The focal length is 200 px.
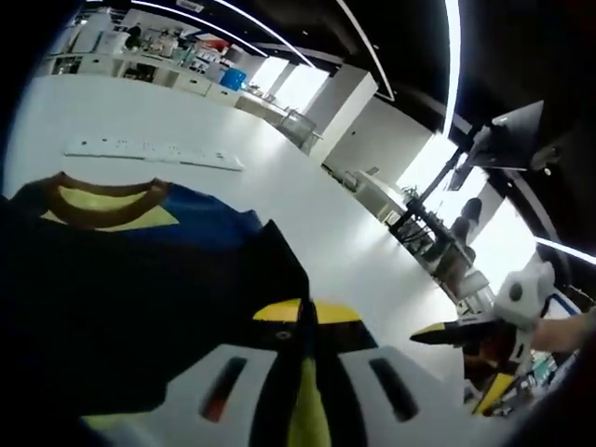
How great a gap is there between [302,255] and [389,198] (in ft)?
6.284

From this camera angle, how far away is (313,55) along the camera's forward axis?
12.835 ft

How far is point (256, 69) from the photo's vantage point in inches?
202.98

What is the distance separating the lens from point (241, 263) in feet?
0.525

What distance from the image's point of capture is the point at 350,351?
0.065m

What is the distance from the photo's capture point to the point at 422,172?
3956 mm

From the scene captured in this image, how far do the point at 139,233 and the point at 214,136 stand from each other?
0.317 meters

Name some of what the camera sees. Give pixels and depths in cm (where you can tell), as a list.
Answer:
- long white strip (154, 152): 19.5 cm
- garment (140, 279)
- monitor stand (507, 140)

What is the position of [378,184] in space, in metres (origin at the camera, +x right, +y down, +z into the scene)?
(0.866, -0.406, 2.206)

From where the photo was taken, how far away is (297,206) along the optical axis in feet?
1.088

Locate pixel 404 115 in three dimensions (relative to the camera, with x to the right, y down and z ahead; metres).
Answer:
(2.474, -2.579, 3.977)

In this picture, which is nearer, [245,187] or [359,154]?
[245,187]

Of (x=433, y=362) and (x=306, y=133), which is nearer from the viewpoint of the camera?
(x=433, y=362)

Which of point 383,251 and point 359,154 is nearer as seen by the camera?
point 383,251

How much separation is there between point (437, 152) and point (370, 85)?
2.214 m

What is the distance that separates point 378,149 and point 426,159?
1221mm

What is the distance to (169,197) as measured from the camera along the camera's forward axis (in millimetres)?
153

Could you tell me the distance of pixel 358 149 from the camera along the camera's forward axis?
15.248 ft
